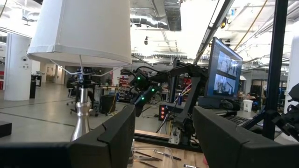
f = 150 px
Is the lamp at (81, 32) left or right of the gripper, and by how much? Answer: Left by 168 mm
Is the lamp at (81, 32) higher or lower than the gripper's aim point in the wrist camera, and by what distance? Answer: Up by 51 mm
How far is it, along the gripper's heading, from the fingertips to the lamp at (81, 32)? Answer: 266 mm
